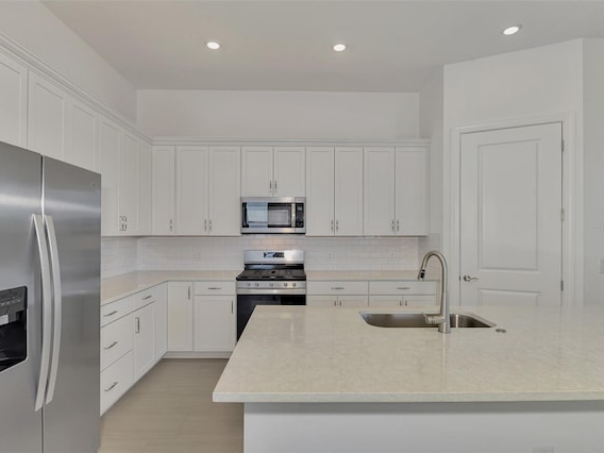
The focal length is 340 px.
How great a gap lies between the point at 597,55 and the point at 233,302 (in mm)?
3906

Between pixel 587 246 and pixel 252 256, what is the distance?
3175 mm

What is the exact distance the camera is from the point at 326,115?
160 inches

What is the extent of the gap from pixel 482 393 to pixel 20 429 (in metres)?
1.75

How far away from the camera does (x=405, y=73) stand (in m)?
3.57

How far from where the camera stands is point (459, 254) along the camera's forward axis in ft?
10.9

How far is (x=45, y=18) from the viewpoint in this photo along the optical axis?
244 centimetres

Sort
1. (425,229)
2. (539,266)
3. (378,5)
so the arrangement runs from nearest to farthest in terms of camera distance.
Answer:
1. (378,5)
2. (539,266)
3. (425,229)

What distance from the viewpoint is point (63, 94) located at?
7.18ft

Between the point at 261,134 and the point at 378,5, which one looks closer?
the point at 378,5

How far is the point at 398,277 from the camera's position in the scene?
11.8 ft

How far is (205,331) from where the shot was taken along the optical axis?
11.5 ft

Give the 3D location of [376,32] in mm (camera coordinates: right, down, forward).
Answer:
(609, -1581, 2784)

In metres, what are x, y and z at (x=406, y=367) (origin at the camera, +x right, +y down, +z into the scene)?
(0.36, 0.48, 1.17)

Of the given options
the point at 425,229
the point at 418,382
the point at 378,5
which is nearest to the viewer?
the point at 418,382

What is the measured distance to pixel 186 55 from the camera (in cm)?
313

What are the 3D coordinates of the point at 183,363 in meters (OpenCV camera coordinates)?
(-1.23, 1.42, 3.49)

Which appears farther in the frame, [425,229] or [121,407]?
[425,229]

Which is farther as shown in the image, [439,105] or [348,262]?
[348,262]

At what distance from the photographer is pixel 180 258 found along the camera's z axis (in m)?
4.03

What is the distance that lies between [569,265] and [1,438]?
3807 millimetres

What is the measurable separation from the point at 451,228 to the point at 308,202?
1.46 metres

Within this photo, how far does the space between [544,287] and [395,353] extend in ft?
8.09
